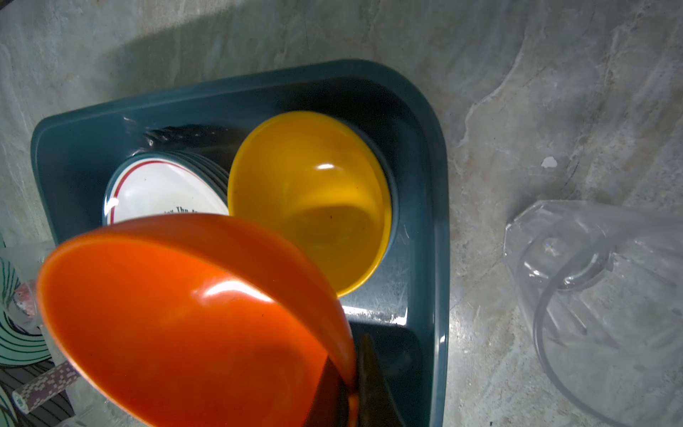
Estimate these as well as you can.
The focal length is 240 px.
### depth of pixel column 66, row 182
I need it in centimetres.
22.9 cm

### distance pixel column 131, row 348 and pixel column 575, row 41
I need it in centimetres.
28.0 cm

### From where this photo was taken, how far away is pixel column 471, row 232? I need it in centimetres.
18.4 cm

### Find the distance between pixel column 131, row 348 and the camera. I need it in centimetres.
10.7 cm

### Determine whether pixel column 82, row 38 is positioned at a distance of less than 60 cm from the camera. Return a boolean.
true

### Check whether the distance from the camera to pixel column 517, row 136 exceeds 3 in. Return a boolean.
true

